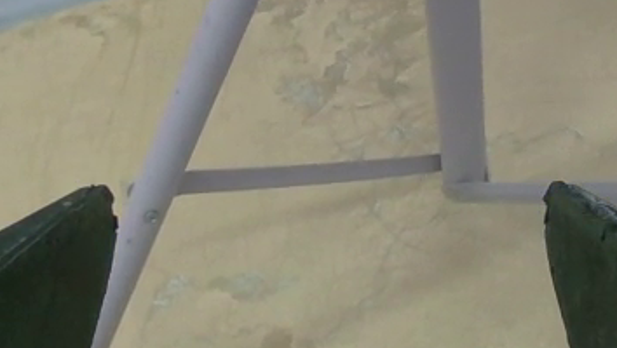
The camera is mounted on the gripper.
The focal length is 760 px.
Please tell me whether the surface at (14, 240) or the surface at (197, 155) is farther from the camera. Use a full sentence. For the surface at (14, 240) versus the surface at (197, 155), the deeper object is the surface at (197, 155).
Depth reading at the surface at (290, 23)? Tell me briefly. The surface at (290, 23) is at a depth of 47.6 centimeters.
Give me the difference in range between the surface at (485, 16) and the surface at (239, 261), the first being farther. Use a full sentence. The surface at (485, 16) is farther from the camera than the surface at (239, 261) by 6.9 centimeters.
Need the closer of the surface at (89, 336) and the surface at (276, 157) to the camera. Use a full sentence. Depth-wise, of the surface at (89, 336) and the surface at (276, 157), the nearer is the surface at (89, 336).
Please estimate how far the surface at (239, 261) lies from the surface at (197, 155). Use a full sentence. distance from the surface at (239, 261) to the surface at (197, 155) is roughly 7.6 centimeters
